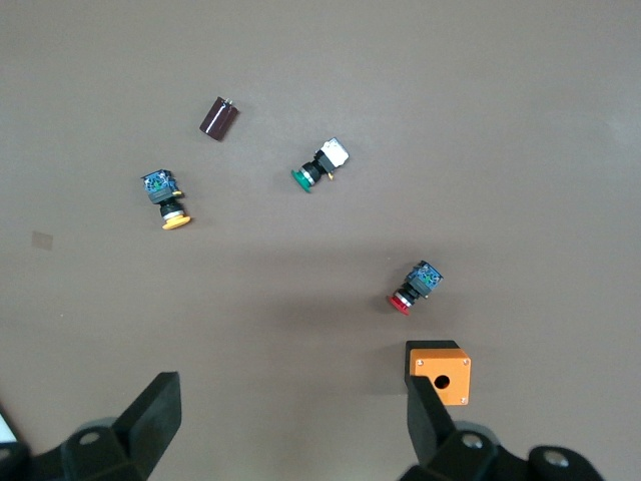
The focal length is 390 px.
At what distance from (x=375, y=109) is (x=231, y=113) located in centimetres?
19.7

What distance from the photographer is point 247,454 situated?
623 millimetres

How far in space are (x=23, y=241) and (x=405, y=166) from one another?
568mm

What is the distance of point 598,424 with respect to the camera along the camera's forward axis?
619mm

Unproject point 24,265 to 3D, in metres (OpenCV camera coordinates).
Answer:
(-0.444, 0.034, 0.571)

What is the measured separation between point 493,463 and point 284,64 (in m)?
0.53

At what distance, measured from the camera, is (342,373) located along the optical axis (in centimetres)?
60.2

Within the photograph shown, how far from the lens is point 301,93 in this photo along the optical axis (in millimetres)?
534

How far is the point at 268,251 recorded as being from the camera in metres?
0.57

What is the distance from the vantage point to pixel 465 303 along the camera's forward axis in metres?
0.58

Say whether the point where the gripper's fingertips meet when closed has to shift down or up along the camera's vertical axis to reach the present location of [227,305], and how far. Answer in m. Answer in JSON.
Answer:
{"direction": "down", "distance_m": 0.035}

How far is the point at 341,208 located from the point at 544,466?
0.48 m

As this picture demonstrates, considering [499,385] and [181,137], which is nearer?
[181,137]

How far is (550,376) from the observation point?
23.82 inches

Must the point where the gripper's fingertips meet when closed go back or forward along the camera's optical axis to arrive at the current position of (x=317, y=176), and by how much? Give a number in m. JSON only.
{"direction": "forward", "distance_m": 0.368}

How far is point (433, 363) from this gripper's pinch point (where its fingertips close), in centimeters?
42.1

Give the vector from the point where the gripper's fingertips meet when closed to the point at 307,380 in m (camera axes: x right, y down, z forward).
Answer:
(-0.013, 0.156, 0.440)

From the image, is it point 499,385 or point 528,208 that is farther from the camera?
point 499,385

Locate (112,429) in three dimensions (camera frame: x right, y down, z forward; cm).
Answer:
(-6.1, 5.4, 11.0)

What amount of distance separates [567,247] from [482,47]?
31.3 centimetres

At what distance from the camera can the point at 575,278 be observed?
0.58 metres

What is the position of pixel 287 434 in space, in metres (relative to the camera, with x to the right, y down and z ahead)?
(-0.056, 0.308, 0.618)

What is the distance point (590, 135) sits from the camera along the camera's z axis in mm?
546

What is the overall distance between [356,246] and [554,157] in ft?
1.02

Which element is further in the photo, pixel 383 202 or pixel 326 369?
pixel 326 369
